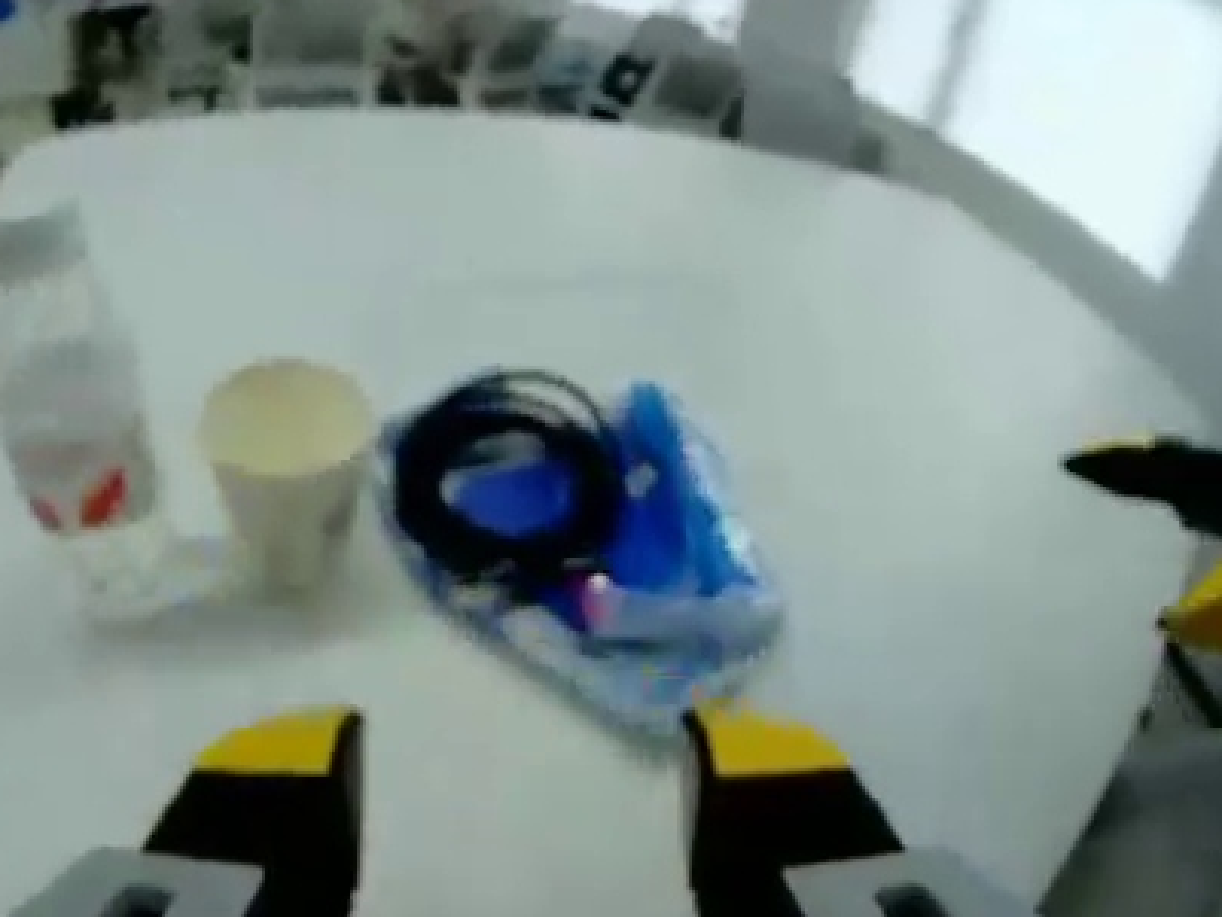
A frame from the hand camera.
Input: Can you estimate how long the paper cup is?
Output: 0.086 meters
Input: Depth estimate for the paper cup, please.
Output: 0.234 meters
